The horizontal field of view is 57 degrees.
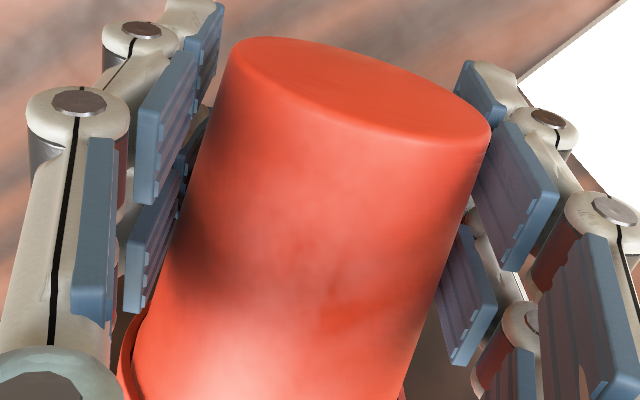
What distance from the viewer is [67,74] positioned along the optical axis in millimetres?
280

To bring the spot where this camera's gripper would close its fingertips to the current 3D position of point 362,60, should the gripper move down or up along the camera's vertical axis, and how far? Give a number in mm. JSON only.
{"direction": "up", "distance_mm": 21}

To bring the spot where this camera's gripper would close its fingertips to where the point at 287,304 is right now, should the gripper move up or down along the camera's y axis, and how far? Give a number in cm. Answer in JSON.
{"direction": "down", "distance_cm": 3.4}

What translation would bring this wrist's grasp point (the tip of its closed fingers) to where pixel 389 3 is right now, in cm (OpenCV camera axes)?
(2.9, -7.3, 11.2)

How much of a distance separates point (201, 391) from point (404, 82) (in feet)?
0.270

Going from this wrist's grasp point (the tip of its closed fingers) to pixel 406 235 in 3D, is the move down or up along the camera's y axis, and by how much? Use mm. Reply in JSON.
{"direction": "down", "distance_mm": 20}

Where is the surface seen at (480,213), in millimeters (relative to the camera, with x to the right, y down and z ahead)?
(35, 3, 128)

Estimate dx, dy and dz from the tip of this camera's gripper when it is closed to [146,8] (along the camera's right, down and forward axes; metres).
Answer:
(-0.078, -0.071, 0.114)

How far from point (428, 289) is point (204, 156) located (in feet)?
0.182

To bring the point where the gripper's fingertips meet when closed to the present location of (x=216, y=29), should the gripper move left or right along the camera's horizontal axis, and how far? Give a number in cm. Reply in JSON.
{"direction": "left", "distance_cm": 2.6}

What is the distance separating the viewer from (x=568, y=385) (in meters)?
0.081

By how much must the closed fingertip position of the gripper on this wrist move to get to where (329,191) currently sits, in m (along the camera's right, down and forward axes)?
(0.000, 0.012, -0.041)

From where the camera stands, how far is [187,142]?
14.4 centimetres

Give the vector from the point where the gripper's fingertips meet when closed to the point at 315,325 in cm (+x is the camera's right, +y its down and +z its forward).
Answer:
(-0.3, 3.8, -3.1)

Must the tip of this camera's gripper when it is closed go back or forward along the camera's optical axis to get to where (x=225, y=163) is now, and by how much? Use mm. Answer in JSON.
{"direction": "back", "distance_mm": 32}

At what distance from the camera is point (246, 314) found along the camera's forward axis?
11.9cm

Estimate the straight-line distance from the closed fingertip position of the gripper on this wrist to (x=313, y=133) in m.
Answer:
0.044

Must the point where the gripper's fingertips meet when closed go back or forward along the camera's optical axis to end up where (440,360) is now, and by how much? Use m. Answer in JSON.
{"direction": "forward", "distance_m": 0.066}

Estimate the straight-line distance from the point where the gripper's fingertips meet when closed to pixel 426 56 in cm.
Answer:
14.4

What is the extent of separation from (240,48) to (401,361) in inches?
3.04
